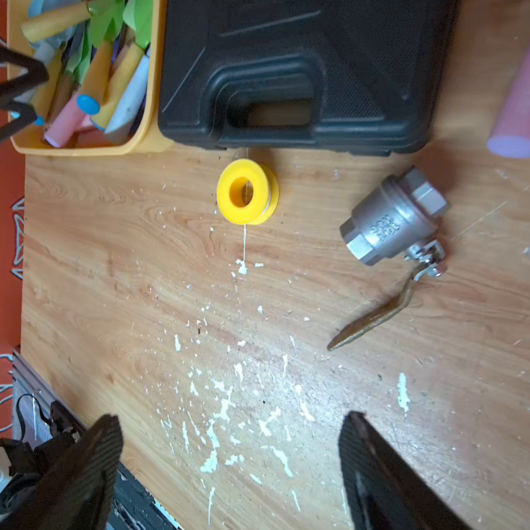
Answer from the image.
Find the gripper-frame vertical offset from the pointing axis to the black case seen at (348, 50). 11.0 cm up
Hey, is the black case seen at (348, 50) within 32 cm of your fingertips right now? yes
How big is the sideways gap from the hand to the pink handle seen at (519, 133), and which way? 15.8 cm to the right
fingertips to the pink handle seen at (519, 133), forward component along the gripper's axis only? approximately 11.9 cm
